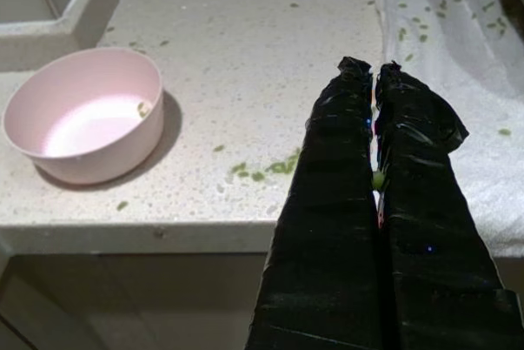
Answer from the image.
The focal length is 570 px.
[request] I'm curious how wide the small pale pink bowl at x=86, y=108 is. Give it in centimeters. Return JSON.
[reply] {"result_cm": 12.1}
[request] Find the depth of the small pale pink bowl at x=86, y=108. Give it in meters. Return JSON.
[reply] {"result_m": 0.487}
